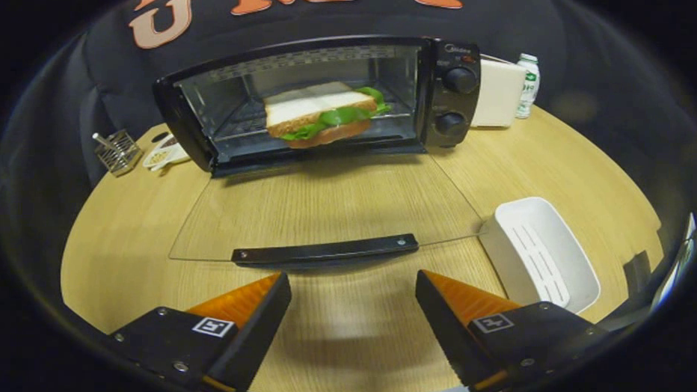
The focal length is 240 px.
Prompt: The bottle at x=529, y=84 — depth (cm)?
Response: Its depth is about 34.0 cm.

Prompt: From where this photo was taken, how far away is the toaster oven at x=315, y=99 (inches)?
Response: The depth is 9.9 in.

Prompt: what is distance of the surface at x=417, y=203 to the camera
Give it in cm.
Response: It's 26.2 cm away.

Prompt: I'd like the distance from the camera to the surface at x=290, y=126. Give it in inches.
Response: 8.5 in, roughly.

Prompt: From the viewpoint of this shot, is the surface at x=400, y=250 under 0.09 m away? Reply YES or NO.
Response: NO

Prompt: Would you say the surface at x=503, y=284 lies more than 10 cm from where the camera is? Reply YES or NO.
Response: YES

